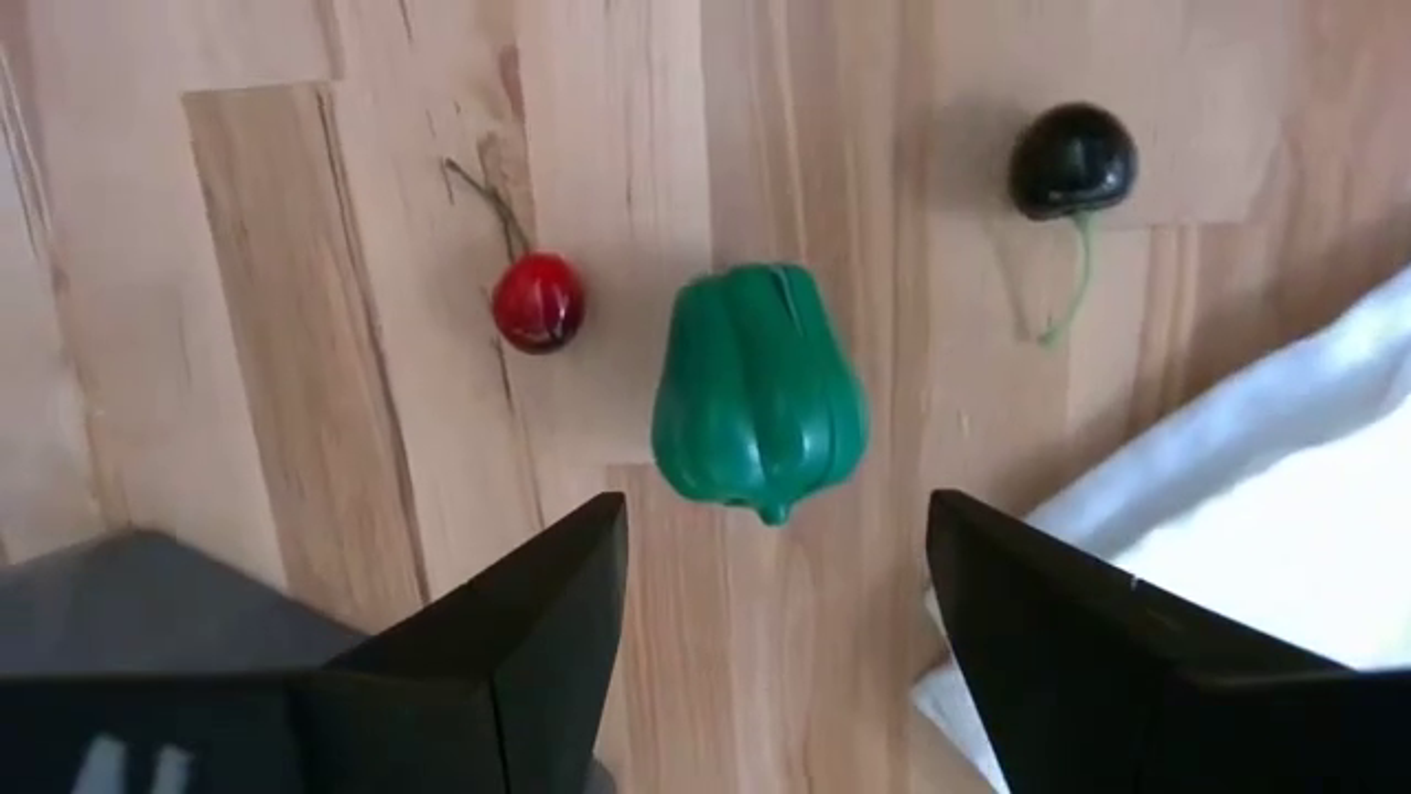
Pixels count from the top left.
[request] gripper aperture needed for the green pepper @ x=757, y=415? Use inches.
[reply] ~1.8 inches
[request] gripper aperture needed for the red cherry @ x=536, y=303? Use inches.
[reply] ~0.8 inches
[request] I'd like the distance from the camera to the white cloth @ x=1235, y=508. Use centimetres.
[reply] ~16.7 centimetres
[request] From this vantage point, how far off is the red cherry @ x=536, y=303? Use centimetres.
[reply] ~16.7 centimetres
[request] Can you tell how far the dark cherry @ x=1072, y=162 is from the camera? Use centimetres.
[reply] ~15.0 centimetres
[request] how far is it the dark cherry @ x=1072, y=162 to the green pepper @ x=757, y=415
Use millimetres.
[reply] ~86 millimetres
